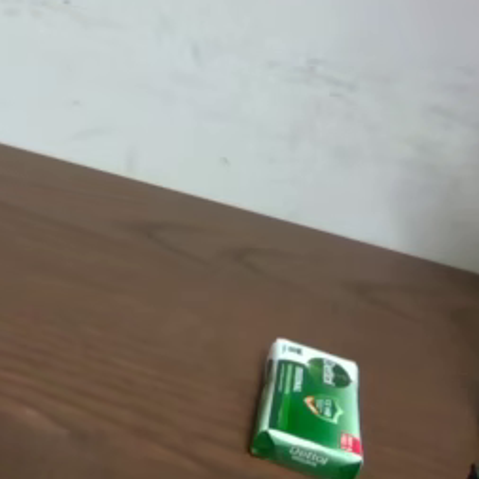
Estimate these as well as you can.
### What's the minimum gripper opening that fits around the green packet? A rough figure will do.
6 centimetres

